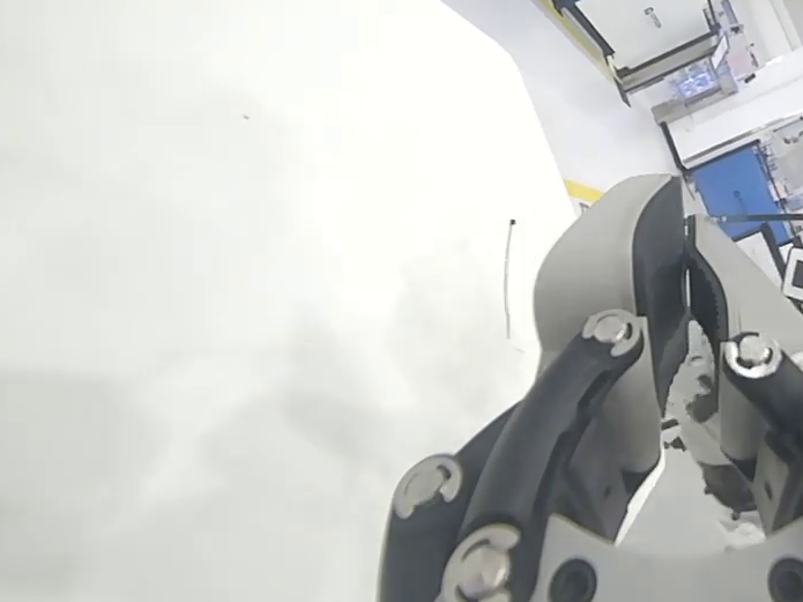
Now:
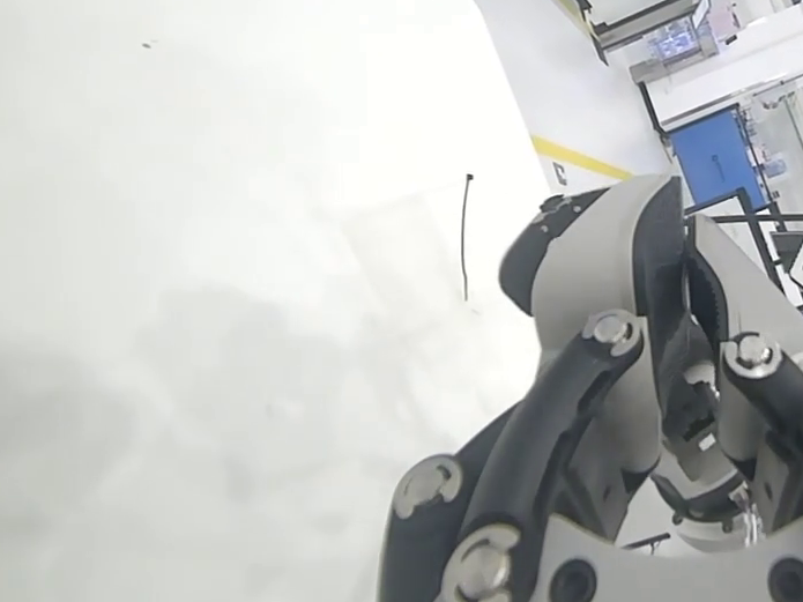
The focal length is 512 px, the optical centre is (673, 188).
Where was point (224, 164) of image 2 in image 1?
[306, 218]
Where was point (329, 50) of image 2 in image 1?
[388, 112]
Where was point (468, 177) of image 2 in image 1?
[511, 222]
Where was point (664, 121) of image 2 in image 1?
[686, 159]
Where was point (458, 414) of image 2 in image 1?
hidden
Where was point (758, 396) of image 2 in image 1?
on the gripper
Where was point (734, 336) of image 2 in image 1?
on the gripper
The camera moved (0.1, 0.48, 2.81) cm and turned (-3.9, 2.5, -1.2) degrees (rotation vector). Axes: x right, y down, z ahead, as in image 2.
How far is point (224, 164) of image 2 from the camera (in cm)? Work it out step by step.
Same point in image 1: (306, 218)
Lens distortion: small
Without the rotation = (306, 218) rotated by (3.9, -2.5, 1.2) degrees = (271, 175)
Shift in x = 271 - 224 = 47 px
Pixels from centre = 271 - 673 = -402 px
Depth = (focal length · move right - pixels from centre · move ahead) / shift = (512 · 0.1 - (-402) · 2.81) / 47 = (51.2 - (-1129.62)) / 47 = 1180.82 / 47 = 25.1 cm
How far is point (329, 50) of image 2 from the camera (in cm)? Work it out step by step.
Same point in image 1: (388, 112)
Lens distortion: small
Without the rotation = (388, 112) rotated by (3.9, -2.5, 1.2) degrees = (356, 67)
Shift in x = 356 - 329 = 27 px
Pixels from centre = 356 - 673 = -317 px
Depth = (focal length · move right - pixels from centre · move ahead) / shift = (512 · 0.1 - (-317) · 2.81) / 27 = (51.2 - (-890.77)) / 27 = 941.97 / 27 = 34.9 cm
